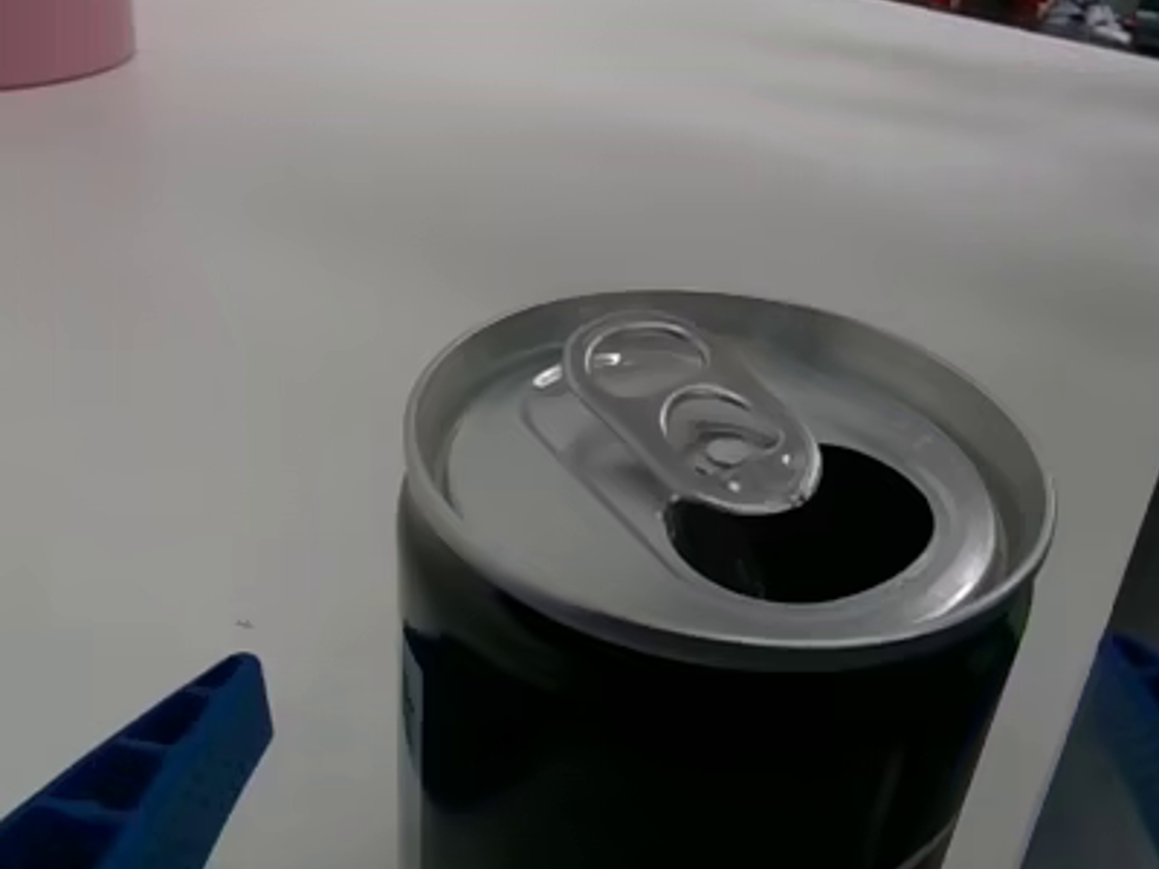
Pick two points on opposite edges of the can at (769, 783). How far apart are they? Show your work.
Physical span ~ 4.7 cm
Endpoints: (401, 783), (969, 783)
Span in the image = 969 - 401 = 568 px
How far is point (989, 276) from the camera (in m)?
0.41
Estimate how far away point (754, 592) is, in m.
0.08
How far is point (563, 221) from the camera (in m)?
0.41
